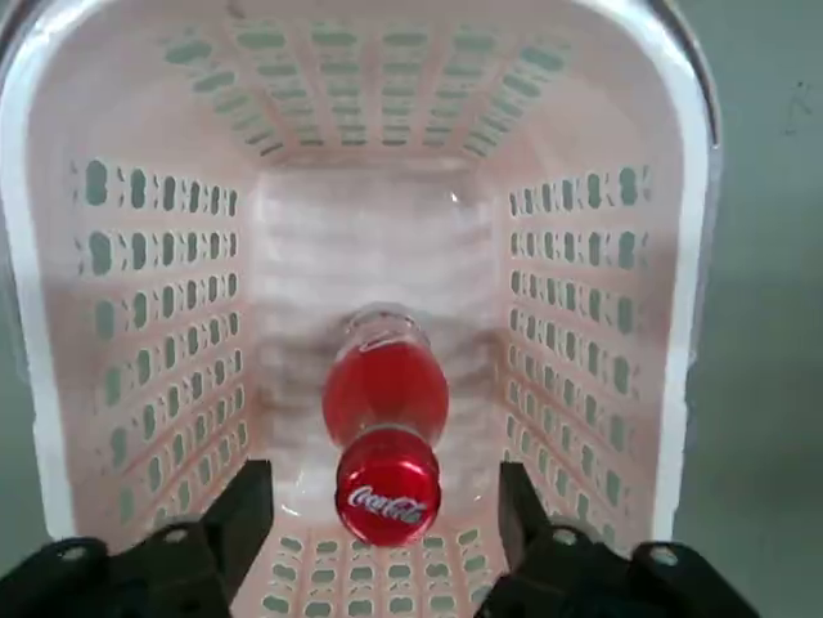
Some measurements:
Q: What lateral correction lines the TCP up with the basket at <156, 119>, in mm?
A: Left: 81 mm.
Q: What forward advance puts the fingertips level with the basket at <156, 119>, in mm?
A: 28 mm.
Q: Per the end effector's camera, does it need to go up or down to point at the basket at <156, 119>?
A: Up.
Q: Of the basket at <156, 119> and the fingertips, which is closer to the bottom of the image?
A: The fingertips.
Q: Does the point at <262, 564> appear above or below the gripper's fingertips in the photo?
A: Below.
